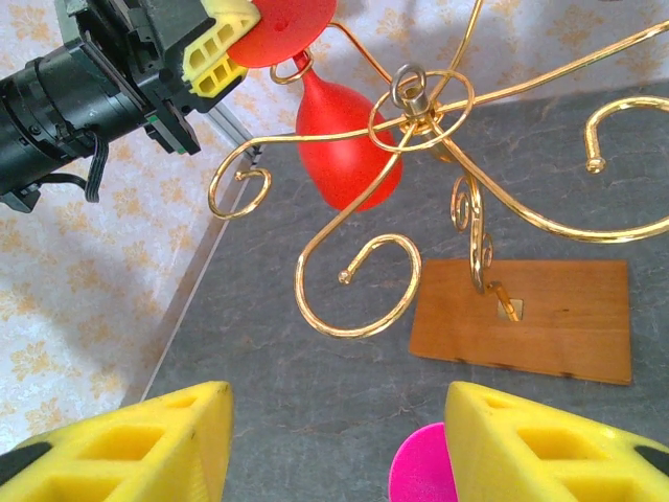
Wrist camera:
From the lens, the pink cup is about 297 mm away.
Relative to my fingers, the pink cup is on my right.
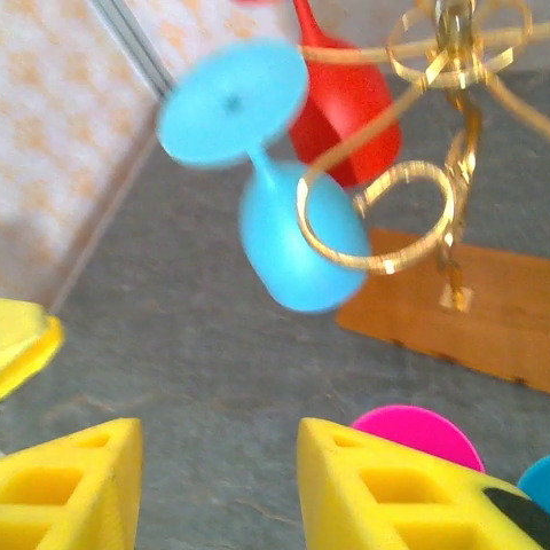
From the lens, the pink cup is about 287 mm away.
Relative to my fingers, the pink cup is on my right.
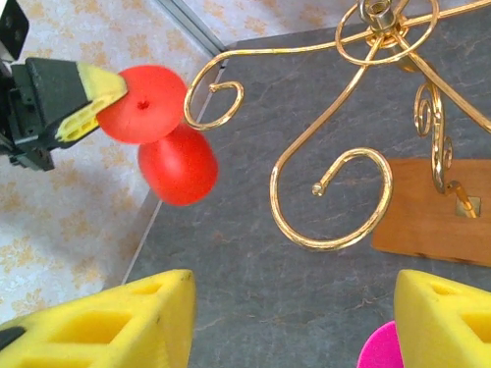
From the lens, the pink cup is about 290 mm away.
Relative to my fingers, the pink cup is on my right.
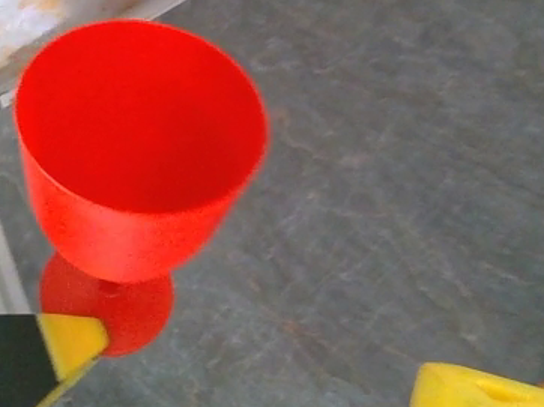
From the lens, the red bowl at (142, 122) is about 234 mm away.
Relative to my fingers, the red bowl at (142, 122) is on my left.
